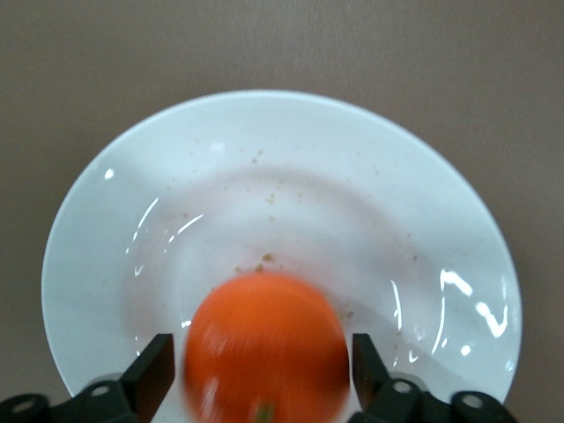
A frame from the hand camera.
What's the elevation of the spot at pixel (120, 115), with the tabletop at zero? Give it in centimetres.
Relative to the tabletop, the height of the spot at pixel (120, 115) is 0.0cm.
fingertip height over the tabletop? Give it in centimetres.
The tool tip's height over the tabletop is 3.3cm.
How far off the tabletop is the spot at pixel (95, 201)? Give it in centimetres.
Measured up from the tabletop, the spot at pixel (95, 201) is at 2.5cm.
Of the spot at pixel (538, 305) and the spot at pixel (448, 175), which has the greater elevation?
Of the spot at pixel (538, 305) and the spot at pixel (448, 175), the spot at pixel (448, 175) is higher.
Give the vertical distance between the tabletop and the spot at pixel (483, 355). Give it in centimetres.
The spot at pixel (483, 355) is 2.8cm above the tabletop.
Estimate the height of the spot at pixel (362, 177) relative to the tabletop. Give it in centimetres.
The spot at pixel (362, 177) is 1.8cm above the tabletop.
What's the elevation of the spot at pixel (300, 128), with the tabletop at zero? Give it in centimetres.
The spot at pixel (300, 128) is 2.6cm above the tabletop.
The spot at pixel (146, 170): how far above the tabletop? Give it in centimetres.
The spot at pixel (146, 170) is 1.8cm above the tabletop.
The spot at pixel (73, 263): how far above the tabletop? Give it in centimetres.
The spot at pixel (73, 263) is 2.5cm above the tabletop.
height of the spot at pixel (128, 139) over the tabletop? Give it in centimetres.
The spot at pixel (128, 139) is 3.2cm above the tabletop.
